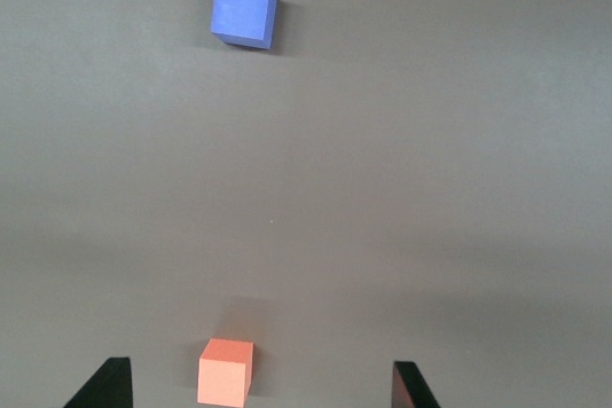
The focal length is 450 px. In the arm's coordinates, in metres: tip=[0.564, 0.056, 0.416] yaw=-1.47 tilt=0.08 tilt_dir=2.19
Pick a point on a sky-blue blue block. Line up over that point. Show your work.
Sky-blue blue block: at (244, 2)
Going straight down, the gripper lands at: (306, 203)
Gap right in the image ≈ -0.062 m
Gap up in the image ≈ 0.230 m
Image right, in the arm's axes = (cos(yaw), sin(yaw)) = (cos(-1.47), sin(-1.47)) = (0.101, -0.995)
Image up, in the arm's axes = (-sin(yaw), cos(yaw)) = (0.995, 0.101)
Move = gap right * image right + gap up * image up = -0.062 * (0.101, -0.995) + 0.230 * (0.995, 0.101) = (0.223, 0.085) m
Target = tip + move = (0.564, 0.056) + (0.223, 0.085) = (0.787, 0.141) m
Distance to move = sqrt(0.223^2 + 0.085^2) = 0.239 m
Lined up before the move (within 0.02 m)? 0.239 >= 0.02, so no
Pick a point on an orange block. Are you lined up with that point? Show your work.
Orange block: at (225, 366)
Going straight down, the gripper lands at: (306, 203)
Gap right in the image ≈ -0.105 m
Gap up in the image ≈ -0.202 m
Image right, in the arm's axes = (cos(yaw), sin(yaw)) = (cos(-1.47), sin(-1.47)) = (0.101, -0.995)
Image up, in the arm's axes = (-sin(yaw), cos(yaw)) = (0.995, 0.101)
Move = gap right * image right + gap up * image up = -0.105 * (0.101, -0.995) + (-0.202) * (0.995, 0.101) = (-0.212, 0.084) m
Target = tip + move = (0.564, 0.056) + (-0.212, 0.084) = (0.352, 0.140) m
Distance to move = sqrt((-0.212)^2 + 0.084^2) = 0.228 m
Lined up (within 0.02 m)? 0.228 >= 0.02, so no
